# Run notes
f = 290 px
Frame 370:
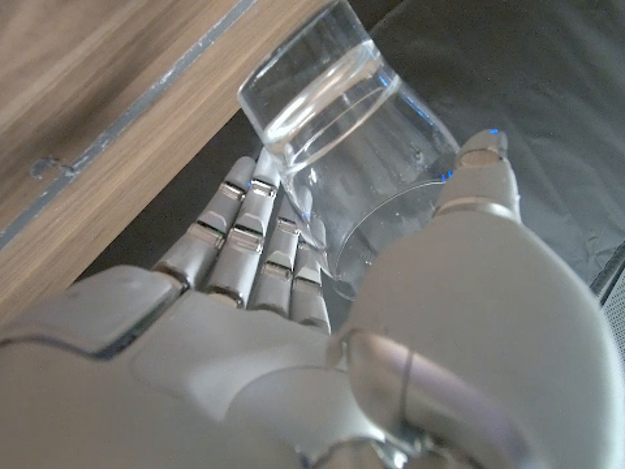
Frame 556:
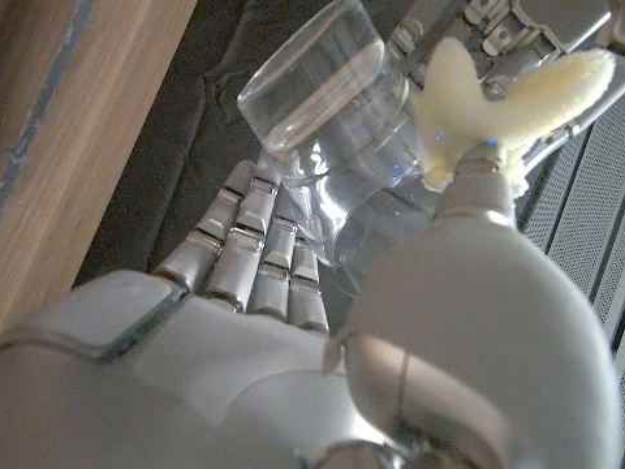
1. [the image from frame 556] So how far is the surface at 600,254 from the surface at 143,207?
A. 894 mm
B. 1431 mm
B. 1431 mm
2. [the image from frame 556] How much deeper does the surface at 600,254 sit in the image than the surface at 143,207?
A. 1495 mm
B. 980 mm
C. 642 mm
C. 642 mm
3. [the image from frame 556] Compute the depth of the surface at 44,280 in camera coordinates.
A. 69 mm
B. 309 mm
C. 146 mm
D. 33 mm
B. 309 mm
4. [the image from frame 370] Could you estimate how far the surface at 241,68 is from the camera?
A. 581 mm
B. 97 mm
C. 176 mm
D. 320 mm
D. 320 mm
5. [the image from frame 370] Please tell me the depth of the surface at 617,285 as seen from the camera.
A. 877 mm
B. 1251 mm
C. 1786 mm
B. 1251 mm
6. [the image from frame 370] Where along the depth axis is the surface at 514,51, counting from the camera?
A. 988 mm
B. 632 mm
B. 632 mm
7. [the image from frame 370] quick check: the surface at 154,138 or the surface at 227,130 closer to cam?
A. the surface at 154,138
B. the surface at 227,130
A. the surface at 154,138
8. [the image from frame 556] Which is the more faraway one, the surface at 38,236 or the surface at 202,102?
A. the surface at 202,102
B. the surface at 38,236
A. the surface at 202,102
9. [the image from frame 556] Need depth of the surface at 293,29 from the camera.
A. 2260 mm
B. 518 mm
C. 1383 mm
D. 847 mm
B. 518 mm
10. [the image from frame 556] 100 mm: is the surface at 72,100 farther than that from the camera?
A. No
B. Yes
B. Yes
